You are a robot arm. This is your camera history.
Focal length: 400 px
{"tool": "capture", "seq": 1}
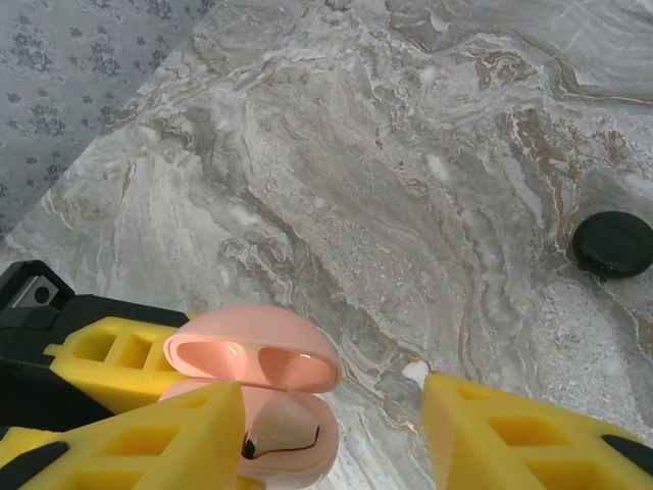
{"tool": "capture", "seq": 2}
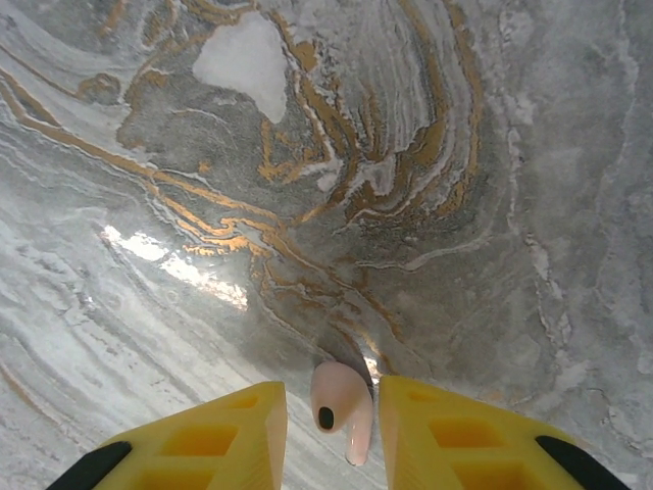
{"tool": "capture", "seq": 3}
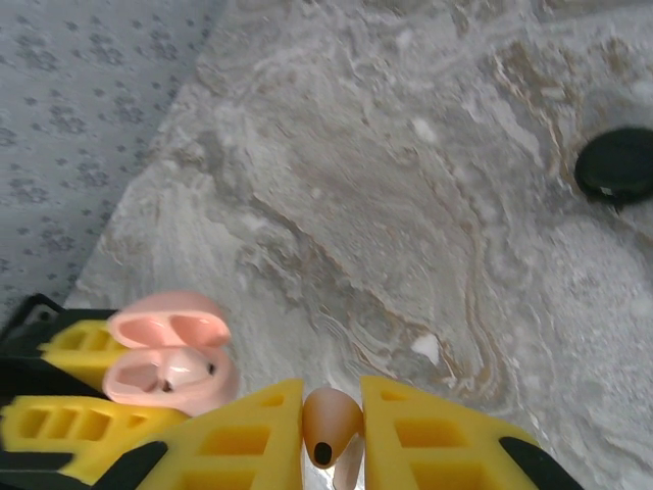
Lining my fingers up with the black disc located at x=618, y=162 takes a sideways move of 6.7 inches right.
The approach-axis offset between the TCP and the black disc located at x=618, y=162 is 6.3 inches.
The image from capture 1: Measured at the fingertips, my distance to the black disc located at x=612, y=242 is 10.5 inches.
